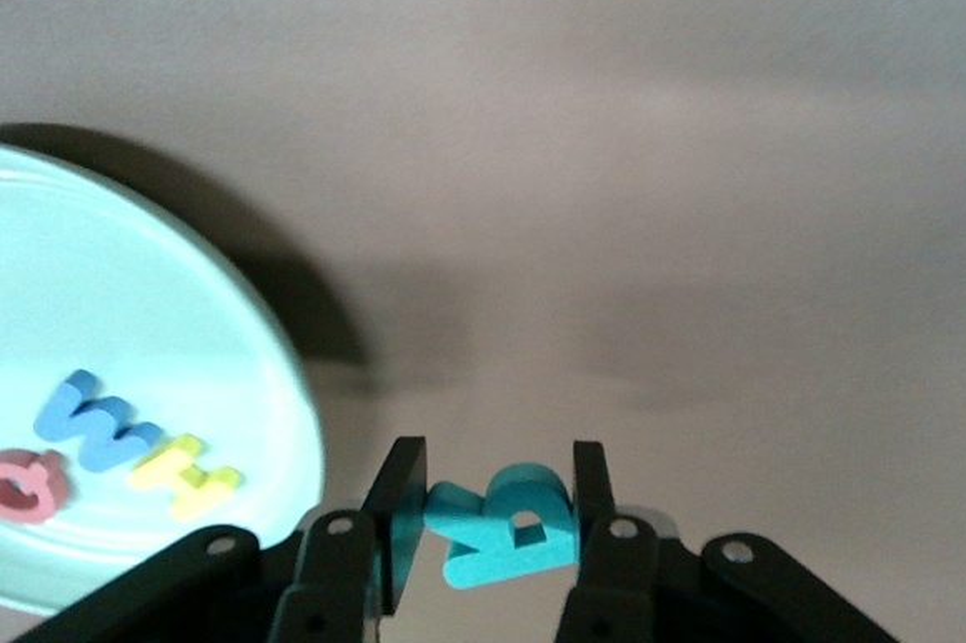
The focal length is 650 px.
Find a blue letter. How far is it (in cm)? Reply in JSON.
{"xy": [99, 418], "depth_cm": 23.3}
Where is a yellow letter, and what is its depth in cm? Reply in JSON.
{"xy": [184, 470], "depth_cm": 24.4}
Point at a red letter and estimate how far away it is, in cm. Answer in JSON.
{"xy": [32, 487], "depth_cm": 25.2}
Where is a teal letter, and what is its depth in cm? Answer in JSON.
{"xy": [498, 523], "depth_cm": 14.9}
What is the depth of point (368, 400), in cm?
23.9
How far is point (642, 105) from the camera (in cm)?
19.2
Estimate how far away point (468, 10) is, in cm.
18.2
